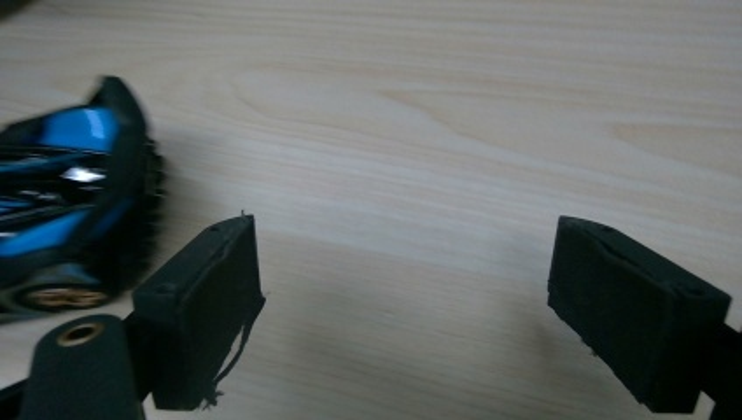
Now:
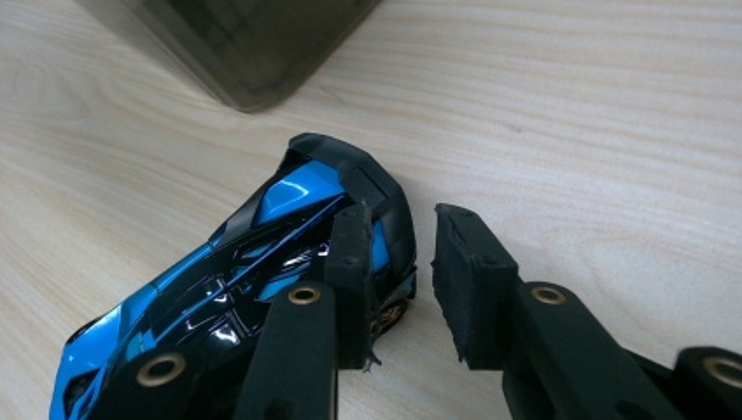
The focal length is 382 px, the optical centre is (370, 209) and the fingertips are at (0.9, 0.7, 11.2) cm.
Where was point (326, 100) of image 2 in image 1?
[50, 14]
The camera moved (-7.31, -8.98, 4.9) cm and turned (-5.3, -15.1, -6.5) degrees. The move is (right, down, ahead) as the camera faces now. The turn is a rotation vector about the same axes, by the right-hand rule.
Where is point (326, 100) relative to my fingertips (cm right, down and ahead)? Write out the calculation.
Same point in image 1: (50, 14)
Lens distortion: small
Without the rotation = (50, 14) rotated by (5.3, 15.1, 6.5) degrees = (204, -25)
Disparity in y = -25 - 100 = -125 px
Pixels from centre = -25 - 209 = -234 px
Depth = (focal length * move down - pixels from centre * move ahead) / disparity = (382 * (-8.98) - (-234) * 4.9) / (-125) = (-3430.36 - (-1146.6)) / (-125) = -2283.76 / (-125) = 18.3 cm
Right of the camera = (x - centre x) * depth / focal length = (326 - 370) * 18.3 / 382 = -2.1 cm
Down from the camera = (y - centre y) * depth / focal length = (100 - 209) * 18.3 / 382 = -5.2 cm
From the fingertips = (right, down, depth) - fingertips = (-2.1, -5.2, 18.3) - (0.9, 0.7, 11.2) = (-3.0, -5.9, 7.1) cm
Between the fingers? no
